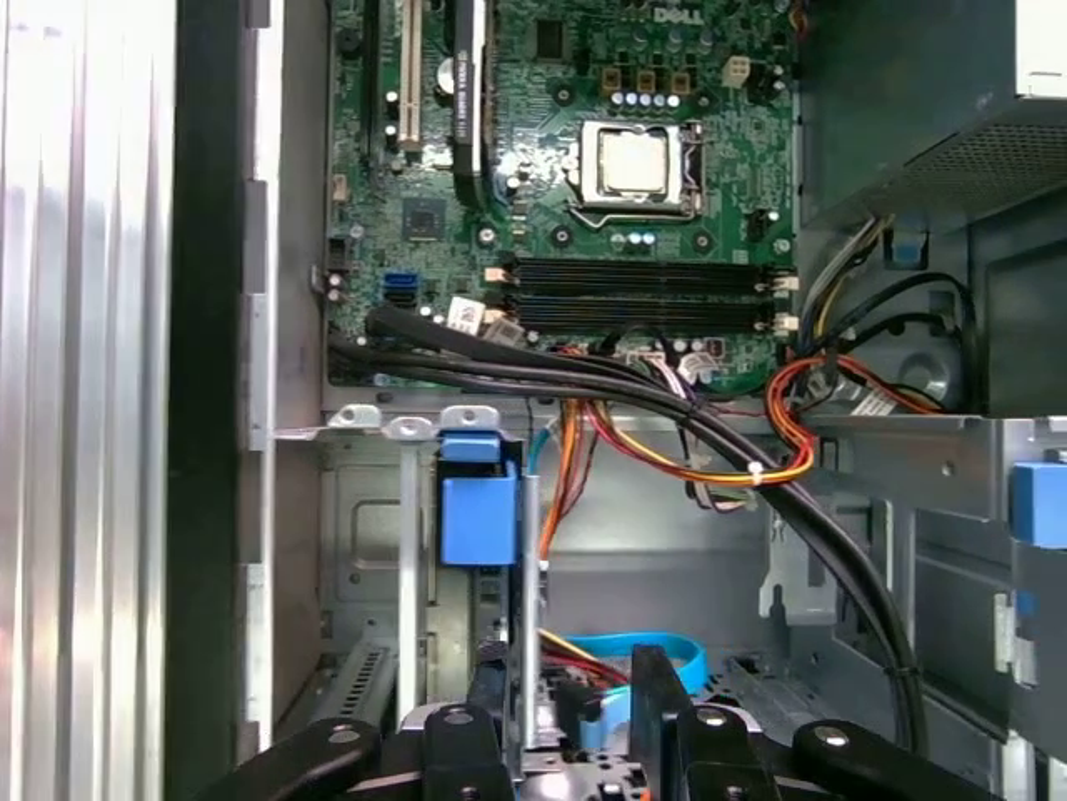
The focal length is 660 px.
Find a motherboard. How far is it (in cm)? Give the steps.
Pixel: (561, 174)
Endpoints: (330, 196), (791, 196)
Size in the image = 791 - 330 = 461 px
Real size: about 24.1 cm
Distance = focal length * real size / size in the image = 660 * 24.1 / 461 = 34.5 cm
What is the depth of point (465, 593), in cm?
20.3
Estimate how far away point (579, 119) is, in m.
0.343
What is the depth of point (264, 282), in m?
0.185
